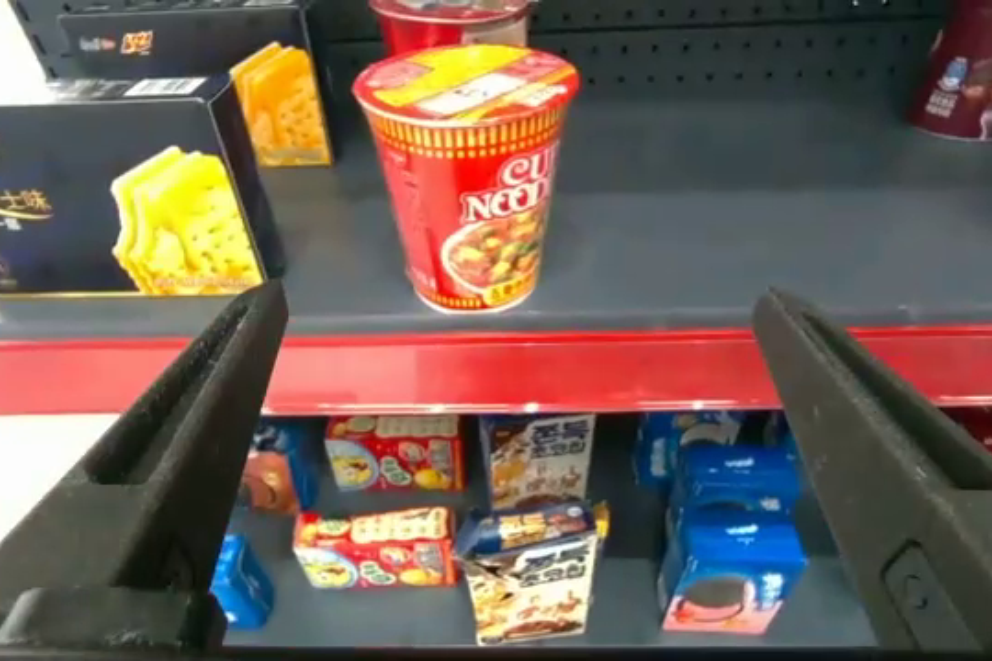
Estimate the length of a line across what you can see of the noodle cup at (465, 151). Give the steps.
Physical span ≈ 11.9 cm
Opposite edges: (465, 44), (465, 309)
Span in the image = 309 − 44 = 265 px
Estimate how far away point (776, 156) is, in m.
0.395
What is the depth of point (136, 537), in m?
0.069
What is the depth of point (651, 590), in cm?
57.6
